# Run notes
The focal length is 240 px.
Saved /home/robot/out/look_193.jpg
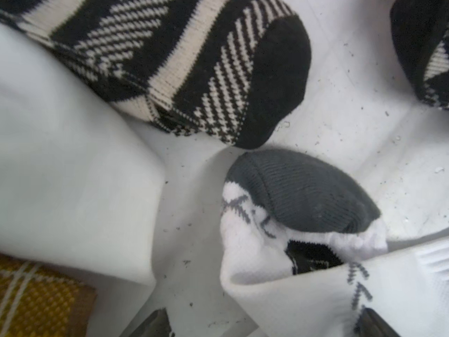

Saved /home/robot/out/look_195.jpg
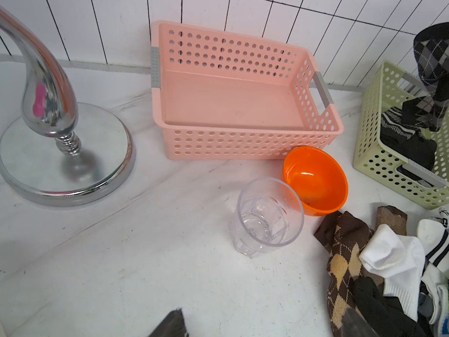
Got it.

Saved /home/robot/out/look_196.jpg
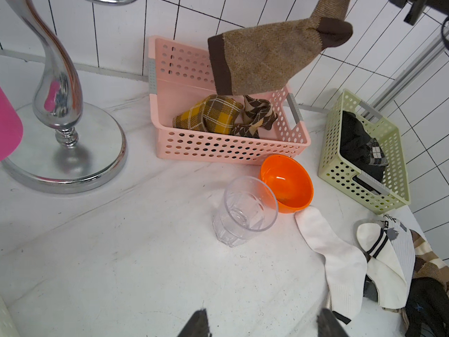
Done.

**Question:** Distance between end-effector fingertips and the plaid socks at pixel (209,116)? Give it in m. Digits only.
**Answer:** 0.391

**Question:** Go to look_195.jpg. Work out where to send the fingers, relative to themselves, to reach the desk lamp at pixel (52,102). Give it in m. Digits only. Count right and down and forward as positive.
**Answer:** (-0.208, -0.050, +0.191)

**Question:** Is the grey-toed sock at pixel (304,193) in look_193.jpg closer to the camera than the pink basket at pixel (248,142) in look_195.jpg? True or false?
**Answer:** true

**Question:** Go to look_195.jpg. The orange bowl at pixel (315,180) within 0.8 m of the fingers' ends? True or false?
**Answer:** true

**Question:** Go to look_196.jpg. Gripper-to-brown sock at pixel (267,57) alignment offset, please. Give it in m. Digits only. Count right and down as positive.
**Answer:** (+0.018, -0.088)

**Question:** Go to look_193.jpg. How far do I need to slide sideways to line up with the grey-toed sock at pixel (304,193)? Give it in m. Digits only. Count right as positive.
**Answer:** +0.022

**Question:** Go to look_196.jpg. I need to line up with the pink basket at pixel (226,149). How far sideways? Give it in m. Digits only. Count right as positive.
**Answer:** -0.048

